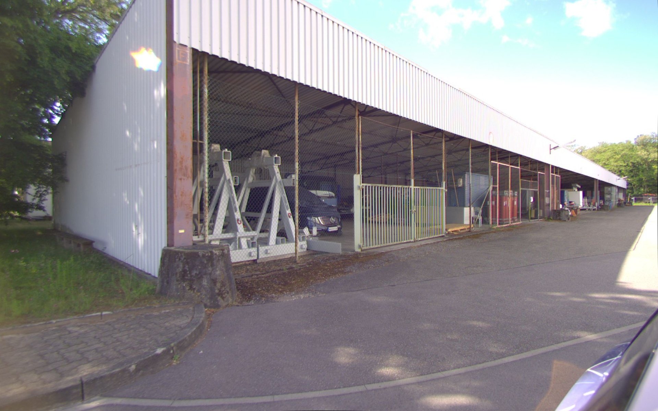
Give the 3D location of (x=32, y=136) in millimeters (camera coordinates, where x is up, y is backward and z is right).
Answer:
(2735, -14856, -12739)

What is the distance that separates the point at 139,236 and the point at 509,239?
1180cm

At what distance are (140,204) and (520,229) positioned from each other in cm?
1598

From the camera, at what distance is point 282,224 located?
29.4ft

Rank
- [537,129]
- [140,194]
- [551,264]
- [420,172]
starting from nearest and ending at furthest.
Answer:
[140,194]
[551,264]
[537,129]
[420,172]

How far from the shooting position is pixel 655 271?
7.29 m

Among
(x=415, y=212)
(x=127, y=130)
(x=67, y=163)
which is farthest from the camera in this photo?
(x=67, y=163)

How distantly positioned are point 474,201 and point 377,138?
22.1ft

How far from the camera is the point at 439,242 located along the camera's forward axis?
36.7 feet

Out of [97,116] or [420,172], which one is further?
[420,172]

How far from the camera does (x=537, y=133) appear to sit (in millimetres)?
21258

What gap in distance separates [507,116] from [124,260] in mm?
17475

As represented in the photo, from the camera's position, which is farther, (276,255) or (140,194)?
(276,255)

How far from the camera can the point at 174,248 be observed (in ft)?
15.9

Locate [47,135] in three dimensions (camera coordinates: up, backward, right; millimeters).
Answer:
(2843, -15160, -12342)

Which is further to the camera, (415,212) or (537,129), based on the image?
(537,129)

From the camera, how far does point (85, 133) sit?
10255 mm

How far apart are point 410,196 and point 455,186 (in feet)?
26.8

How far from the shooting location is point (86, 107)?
1018cm

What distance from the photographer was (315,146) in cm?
2164

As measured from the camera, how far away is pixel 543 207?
2464 cm

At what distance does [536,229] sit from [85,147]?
18453mm

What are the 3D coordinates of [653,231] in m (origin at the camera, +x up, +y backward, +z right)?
(-1.33, -15.64, 15.11)
